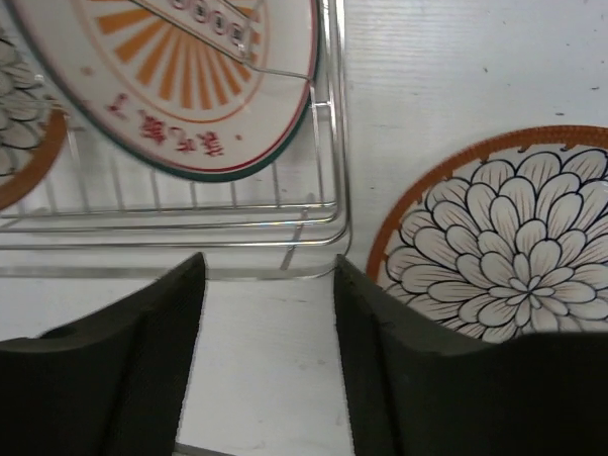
Question: lateral delta fingertips to the white-backed round plate seen at (492, 246)
Round it. Write numbers in words.
Answer: right: fourteen centimetres

Question: In gripper-forward terms, how far away is the white-backed round plate seen at (492, 246) from the tips? Round it. Write numbers in words.
Answer: seven centimetres

